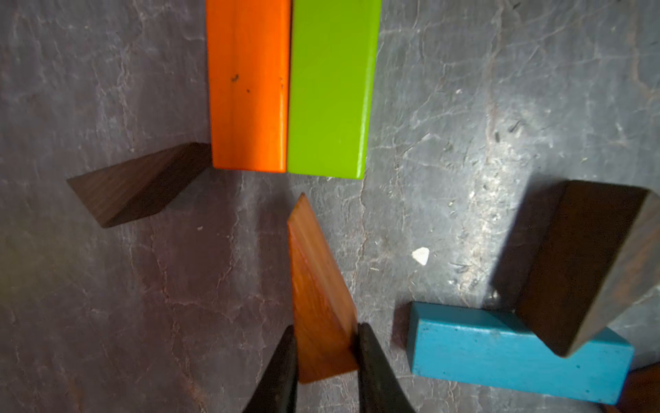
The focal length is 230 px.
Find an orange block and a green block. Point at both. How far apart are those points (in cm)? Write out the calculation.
Orange block: pixel (248, 26), depth ≈ 8.1 cm
Green block: pixel (335, 28), depth ≈ 7.8 cm
Difference across the image ≈ 3.0 cm
Depth difference = 8.1 - 7.8 = 0.3 cm
Distance = sqrt(difference across the image^2 + depth difference^2) = sqrt(3.0^2 + 0.3^2) = 3.0 cm
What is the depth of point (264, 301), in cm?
13.5
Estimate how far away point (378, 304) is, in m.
0.126
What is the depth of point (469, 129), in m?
0.104
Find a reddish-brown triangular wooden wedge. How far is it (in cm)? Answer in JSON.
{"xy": [324, 307], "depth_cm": 7.8}
